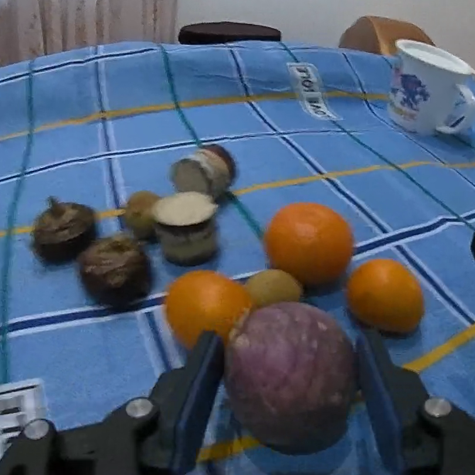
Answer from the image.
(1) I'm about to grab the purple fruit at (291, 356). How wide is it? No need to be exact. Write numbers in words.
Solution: Four centimetres
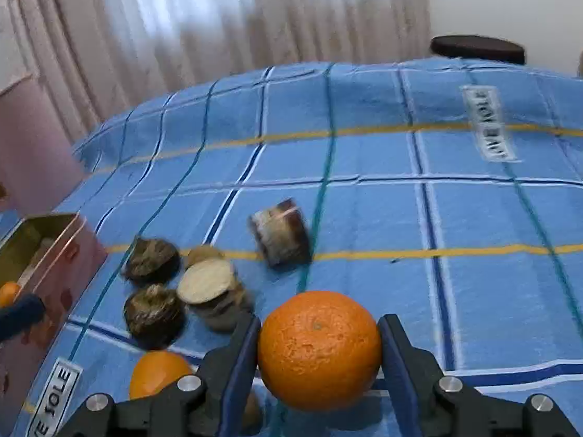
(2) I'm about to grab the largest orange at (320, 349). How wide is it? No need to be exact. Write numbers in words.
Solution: Four centimetres
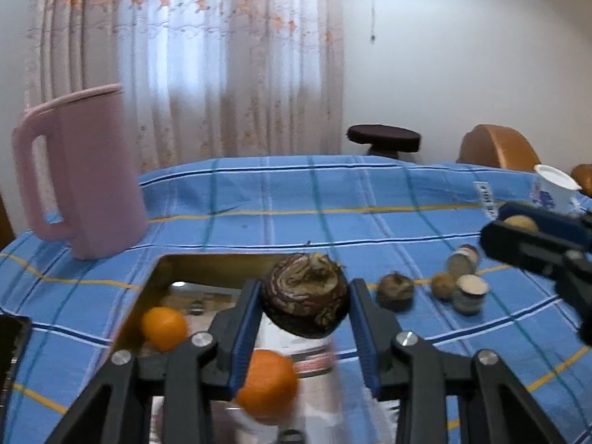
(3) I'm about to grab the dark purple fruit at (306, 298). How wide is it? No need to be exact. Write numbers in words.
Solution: Four centimetres
